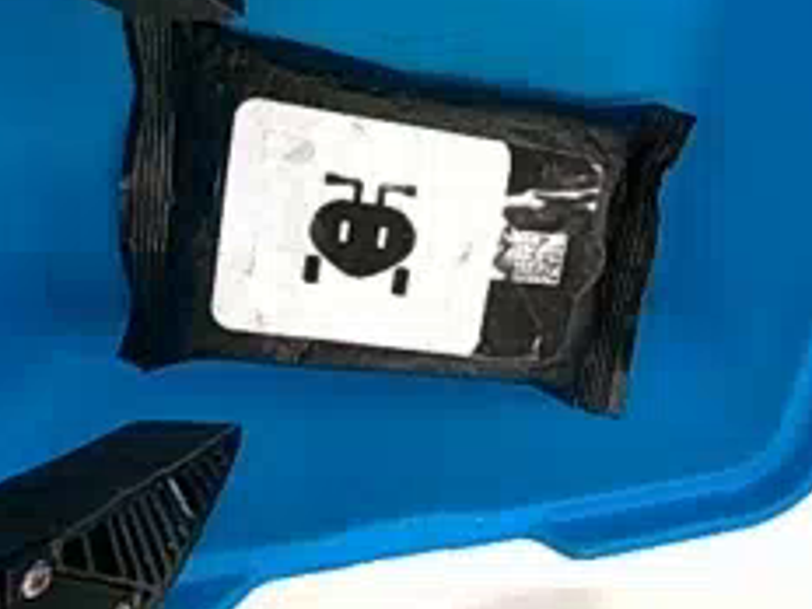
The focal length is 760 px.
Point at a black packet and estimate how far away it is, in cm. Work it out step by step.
Location: (386, 218)
Opposite edges: (122, 191), (655, 243)
Apparent size = sqrt((655 - 122)^2 + (243 - 191)^2) = 536 px
Actual size: about 13.9 cm
Distance = focal length * actual size / apparent size = 760 * 13.9 / 536 = 19.7 cm
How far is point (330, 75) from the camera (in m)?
0.181
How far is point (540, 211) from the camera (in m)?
0.195
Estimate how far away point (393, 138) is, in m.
0.181
